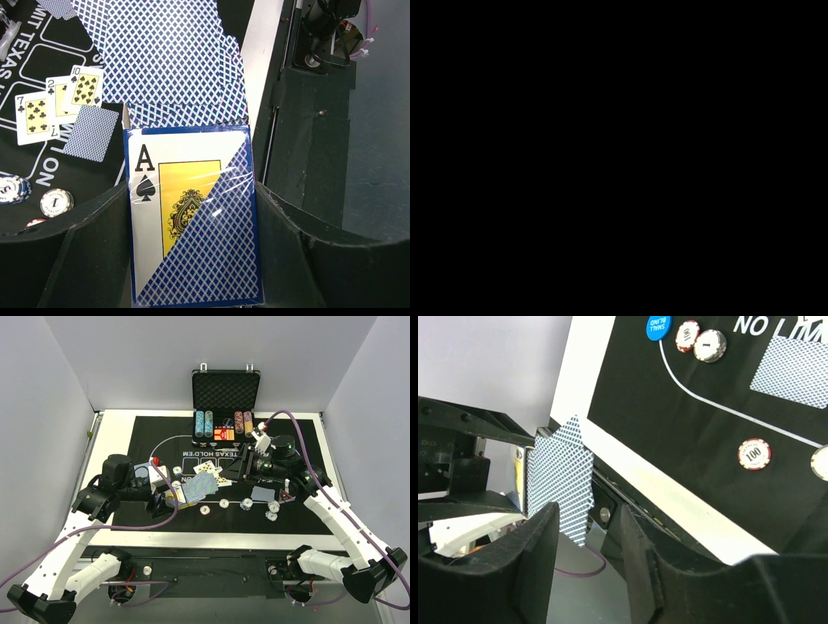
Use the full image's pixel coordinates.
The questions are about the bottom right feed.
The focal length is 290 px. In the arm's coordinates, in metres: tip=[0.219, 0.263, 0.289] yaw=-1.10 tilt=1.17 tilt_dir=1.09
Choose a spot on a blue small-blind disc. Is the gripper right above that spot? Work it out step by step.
Blue small-blind disc: at (657, 324)
Going straight down, the gripper lands at: (794, 487)
Gap right in the picture ≈ -0.195 m
Gap up in the picture ≈ 0.259 m
Picture right, in the arm's axes = (cos(yaw), sin(yaw)) = (cos(-1.10), sin(-1.10)) = (0.454, -0.891)
Picture up, in the arm's axes = (-sin(yaw), cos(yaw)) = (0.891, 0.454)
Move = gap right * picture right + gap up * picture up = -0.195 * (0.454, -0.891) + 0.259 * (0.891, 0.454) = (0.142, 0.291) m
New position = tip + move = (0.219, 0.263) + (0.142, 0.291) = (0.361, 0.554) m
Length of the move = sqrt(0.142^2 + 0.291^2) = 0.324 m
Lined up (within 0.02 m)? 0.324 >= 0.02, so no
